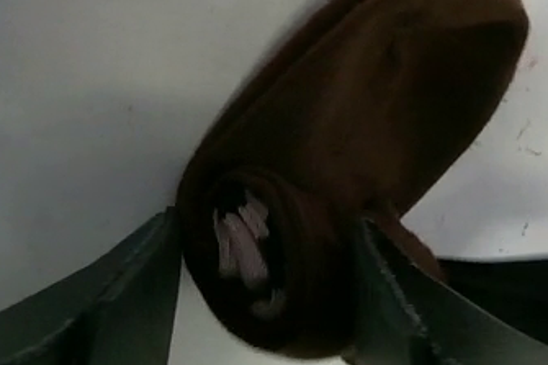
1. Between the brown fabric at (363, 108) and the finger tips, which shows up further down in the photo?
the finger tips
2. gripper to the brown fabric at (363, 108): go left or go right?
right
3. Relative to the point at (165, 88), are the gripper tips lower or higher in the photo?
lower
